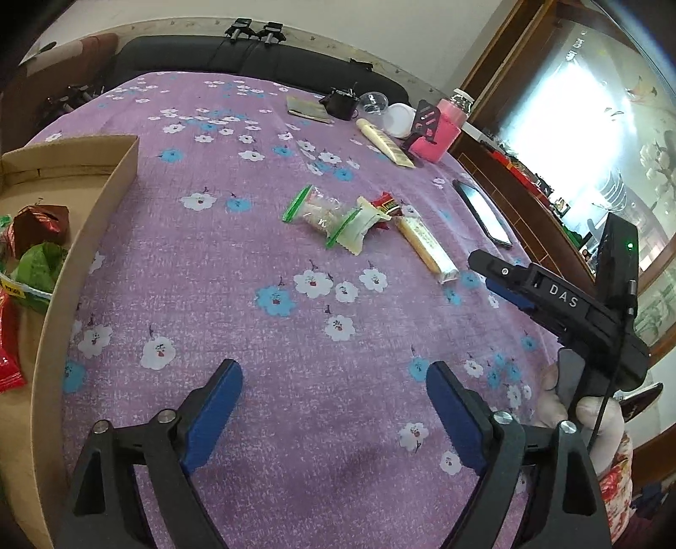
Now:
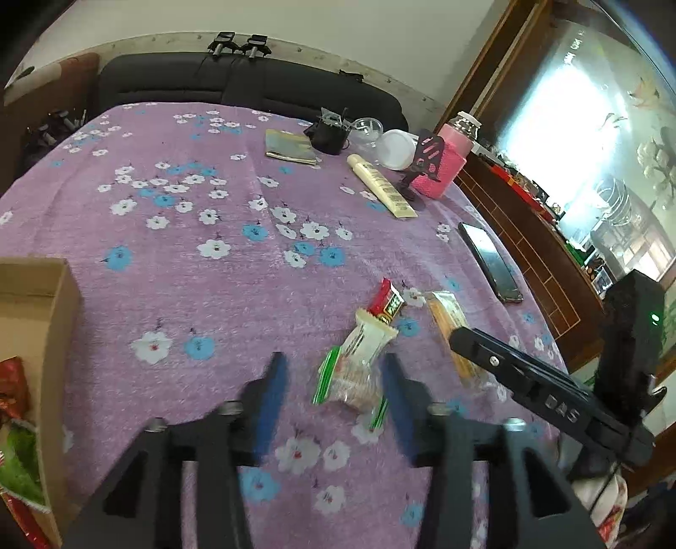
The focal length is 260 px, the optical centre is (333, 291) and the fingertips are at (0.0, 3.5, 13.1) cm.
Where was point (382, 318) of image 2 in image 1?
[380, 208]
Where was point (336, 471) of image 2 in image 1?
[346, 304]
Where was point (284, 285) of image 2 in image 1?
[306, 181]
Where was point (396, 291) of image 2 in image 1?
[395, 202]
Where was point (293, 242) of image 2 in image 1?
[313, 161]
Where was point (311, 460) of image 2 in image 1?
[324, 290]
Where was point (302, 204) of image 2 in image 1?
[319, 142]
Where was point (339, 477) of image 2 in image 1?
[348, 310]
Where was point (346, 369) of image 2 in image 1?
[347, 232]
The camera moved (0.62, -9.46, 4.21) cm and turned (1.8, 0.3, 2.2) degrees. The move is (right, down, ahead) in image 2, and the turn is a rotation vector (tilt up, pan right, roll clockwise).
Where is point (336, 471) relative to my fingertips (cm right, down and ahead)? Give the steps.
In image 1: (346, 304)
Lens distortion: too large to triangulate
Estimated depth: about 12.9 cm
Right of the camera: about 0.1 cm
Down from the camera: about 10.8 cm
Offset = (right, down, depth) - fingertips = (0.1, 10.8, 12.9) - (0.0, 3.5, 13.1) = (0.1, 7.3, -0.2) cm
Would closing now pinch that exact spot? no
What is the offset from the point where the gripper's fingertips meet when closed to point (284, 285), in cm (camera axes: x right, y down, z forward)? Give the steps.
In image 1: (306, 181)
Lens distortion: too large to triangulate
Estimated depth: about 20.1 cm
Right of the camera = (x - centre x) * depth / focal length = (284 - 333) * 20.1 / 260 = -3.8 cm
Down from the camera = (y - centre y) * depth / focal length = (285 - 291) * 20.1 / 260 = -0.5 cm
Offset = (right, down, depth) - fingertips = (-3.8, -0.5, 20.1) - (0.0, 3.5, 13.1) = (-3.8, -4.0, 7.0) cm
Would closing now pinch that exact spot? no
